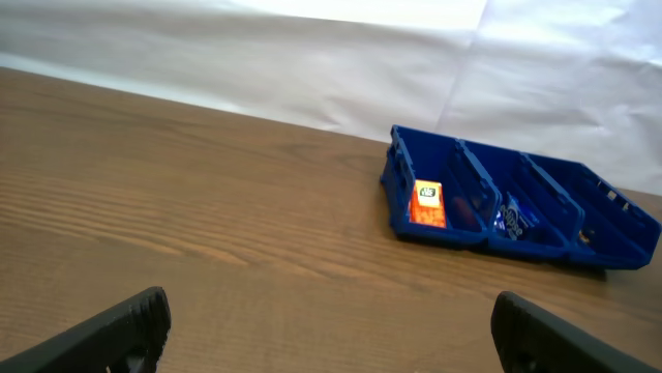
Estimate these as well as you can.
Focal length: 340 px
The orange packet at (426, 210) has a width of 3.9 cm.
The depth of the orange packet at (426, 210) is 38.5 cm.
